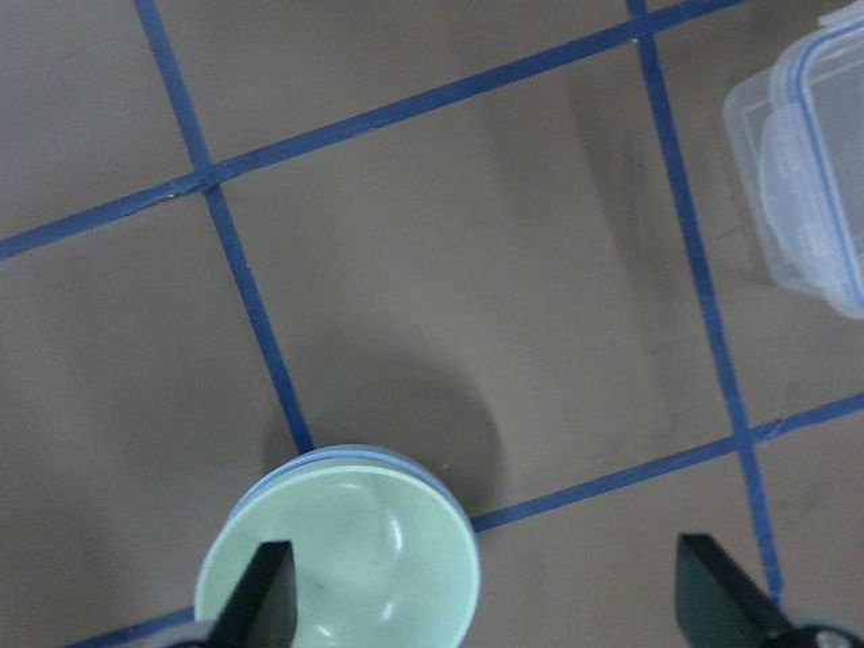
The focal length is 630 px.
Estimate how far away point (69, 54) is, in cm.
32.2
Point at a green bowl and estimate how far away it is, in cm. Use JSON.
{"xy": [339, 559], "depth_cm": 35.5}
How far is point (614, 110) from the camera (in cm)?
33.2
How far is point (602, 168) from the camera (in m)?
0.337
